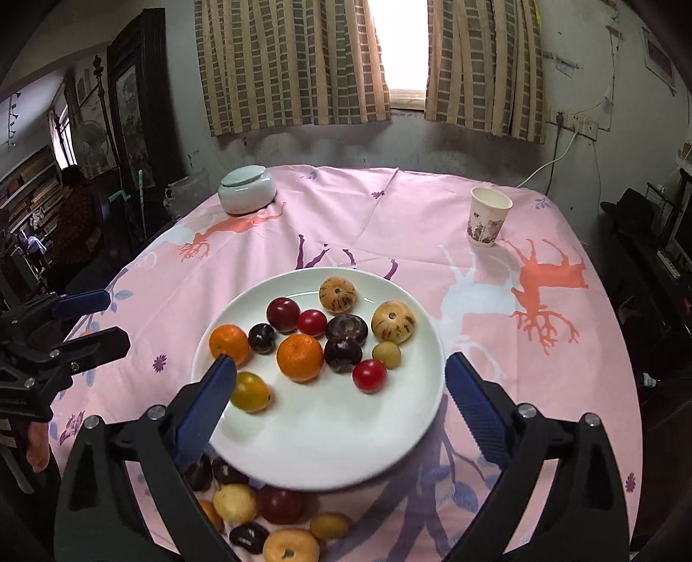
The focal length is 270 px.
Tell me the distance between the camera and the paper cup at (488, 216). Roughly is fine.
35 centimetres
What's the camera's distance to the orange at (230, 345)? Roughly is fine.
25 centimetres
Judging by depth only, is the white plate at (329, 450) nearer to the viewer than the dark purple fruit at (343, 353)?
yes
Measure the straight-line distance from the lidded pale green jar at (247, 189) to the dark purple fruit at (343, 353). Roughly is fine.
44 centimetres
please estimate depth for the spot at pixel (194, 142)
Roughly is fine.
127 centimetres
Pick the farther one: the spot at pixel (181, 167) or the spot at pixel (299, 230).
the spot at pixel (181, 167)
